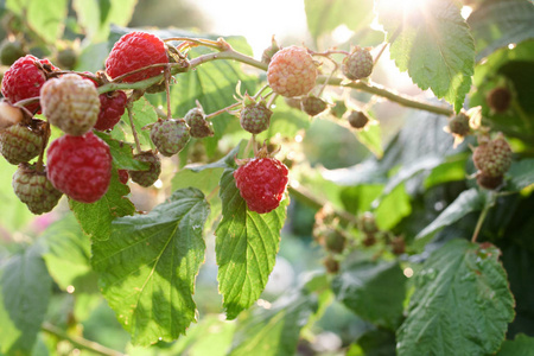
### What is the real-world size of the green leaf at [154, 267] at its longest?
5.6cm.

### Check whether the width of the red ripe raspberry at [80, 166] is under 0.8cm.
No.

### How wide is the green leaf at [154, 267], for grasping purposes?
3.7cm.

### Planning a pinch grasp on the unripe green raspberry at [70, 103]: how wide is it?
1.8cm.

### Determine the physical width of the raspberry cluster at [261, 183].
1.8cm.

